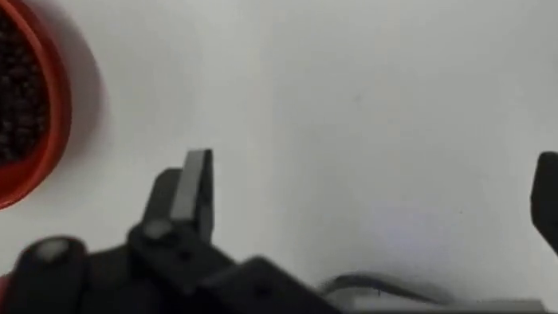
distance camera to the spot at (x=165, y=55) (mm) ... 384
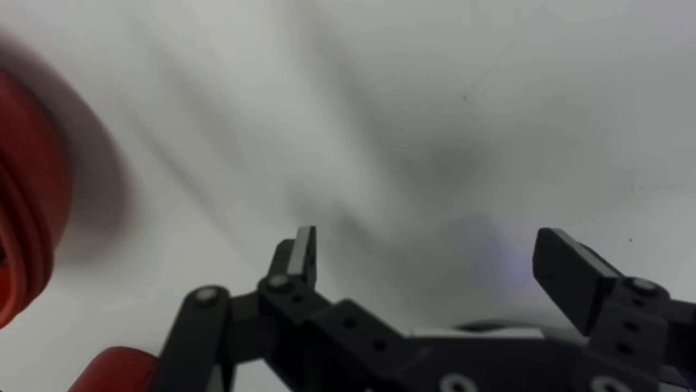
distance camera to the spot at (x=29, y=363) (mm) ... 356
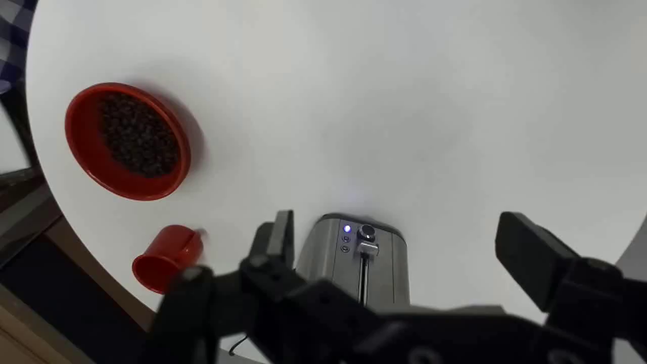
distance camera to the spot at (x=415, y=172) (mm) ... 514
